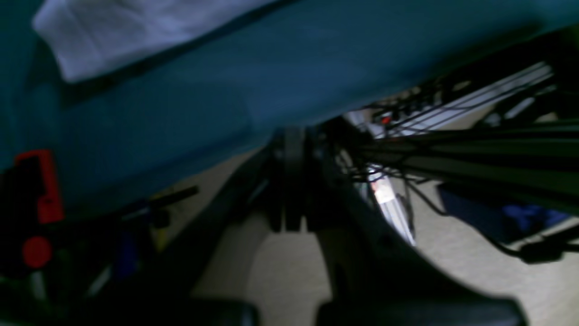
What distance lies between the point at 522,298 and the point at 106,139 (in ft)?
4.503

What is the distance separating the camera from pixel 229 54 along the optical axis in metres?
0.170

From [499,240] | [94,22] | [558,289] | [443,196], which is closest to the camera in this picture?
[94,22]

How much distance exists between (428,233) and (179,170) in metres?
1.001

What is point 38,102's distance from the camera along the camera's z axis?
0.609 ft

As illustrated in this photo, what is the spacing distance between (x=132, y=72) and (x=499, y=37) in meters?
0.251

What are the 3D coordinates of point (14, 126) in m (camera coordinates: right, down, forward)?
(-0.221, -0.031, 0.189)

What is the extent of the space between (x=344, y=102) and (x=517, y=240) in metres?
0.239

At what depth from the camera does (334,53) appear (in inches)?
6.47

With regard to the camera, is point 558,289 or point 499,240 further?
point 558,289

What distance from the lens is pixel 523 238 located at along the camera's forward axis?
24.5cm

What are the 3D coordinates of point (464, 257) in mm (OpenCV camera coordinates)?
(657, 355, 940)

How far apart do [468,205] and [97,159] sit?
0.383 m

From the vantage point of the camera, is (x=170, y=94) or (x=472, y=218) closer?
(x=170, y=94)

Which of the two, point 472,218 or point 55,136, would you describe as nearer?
point 55,136

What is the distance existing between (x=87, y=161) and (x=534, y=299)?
1407 millimetres

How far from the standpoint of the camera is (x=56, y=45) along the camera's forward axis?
161 mm

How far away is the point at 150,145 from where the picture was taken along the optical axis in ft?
0.594

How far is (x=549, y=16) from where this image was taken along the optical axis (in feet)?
0.504

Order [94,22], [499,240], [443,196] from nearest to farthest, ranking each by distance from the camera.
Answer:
[94,22]
[499,240]
[443,196]

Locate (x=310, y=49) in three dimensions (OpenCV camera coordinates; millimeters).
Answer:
(11, -78, 165)

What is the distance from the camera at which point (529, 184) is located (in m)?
0.209

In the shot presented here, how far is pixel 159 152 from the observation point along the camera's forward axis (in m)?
0.181
